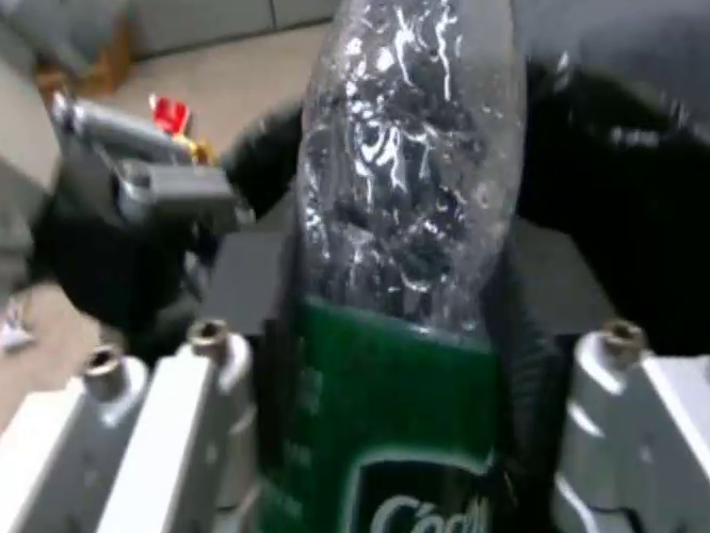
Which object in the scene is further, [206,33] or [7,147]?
[206,33]

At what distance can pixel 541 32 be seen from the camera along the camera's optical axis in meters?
0.55

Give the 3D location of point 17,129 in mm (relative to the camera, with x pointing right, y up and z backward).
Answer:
(-95, 29, -144)

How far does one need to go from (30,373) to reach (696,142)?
829 millimetres

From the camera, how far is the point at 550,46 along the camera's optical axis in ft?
1.77

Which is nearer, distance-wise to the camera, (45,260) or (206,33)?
(45,260)

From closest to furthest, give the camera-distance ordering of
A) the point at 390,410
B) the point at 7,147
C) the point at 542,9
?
the point at 390,410 < the point at 7,147 < the point at 542,9

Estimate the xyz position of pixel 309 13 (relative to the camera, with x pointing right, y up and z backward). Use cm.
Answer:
(-16.4, 69.0, -188.2)

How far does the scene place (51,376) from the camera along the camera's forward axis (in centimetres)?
73.8

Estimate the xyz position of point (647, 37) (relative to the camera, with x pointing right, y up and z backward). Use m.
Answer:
(0.297, 0.174, -0.524)

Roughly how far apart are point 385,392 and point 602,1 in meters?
0.58

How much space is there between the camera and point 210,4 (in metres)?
1.84

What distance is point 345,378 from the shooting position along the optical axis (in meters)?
0.10

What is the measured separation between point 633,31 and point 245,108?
41.38 inches

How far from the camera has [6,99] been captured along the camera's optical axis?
0.14 meters

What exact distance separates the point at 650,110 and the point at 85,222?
0.578ft

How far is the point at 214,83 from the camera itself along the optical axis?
1.59 m

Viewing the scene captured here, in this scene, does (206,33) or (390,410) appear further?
(206,33)

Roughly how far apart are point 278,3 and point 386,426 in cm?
192.8

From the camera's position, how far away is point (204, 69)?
171.5 cm

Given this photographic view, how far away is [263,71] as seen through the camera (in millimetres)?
1608

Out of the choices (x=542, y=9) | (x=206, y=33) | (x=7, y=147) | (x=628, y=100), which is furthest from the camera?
(x=206, y=33)

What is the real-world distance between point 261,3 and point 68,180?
1.85m
